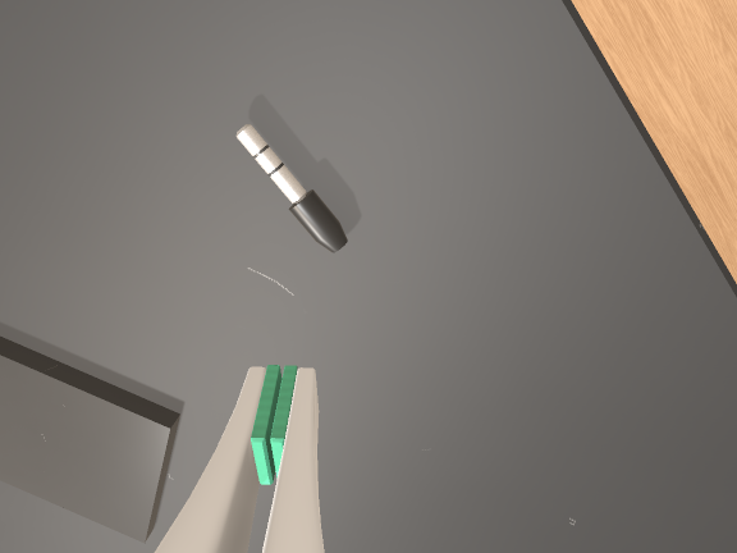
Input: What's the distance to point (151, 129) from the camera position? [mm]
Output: 193
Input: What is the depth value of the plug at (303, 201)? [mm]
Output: 183
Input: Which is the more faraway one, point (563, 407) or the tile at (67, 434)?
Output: tile at (67, 434)
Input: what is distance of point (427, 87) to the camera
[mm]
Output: 166
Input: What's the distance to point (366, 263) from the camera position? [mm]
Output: 202
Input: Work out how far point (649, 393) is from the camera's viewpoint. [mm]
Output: 205
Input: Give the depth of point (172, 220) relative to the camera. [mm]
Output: 211
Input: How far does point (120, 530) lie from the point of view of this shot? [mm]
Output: 317
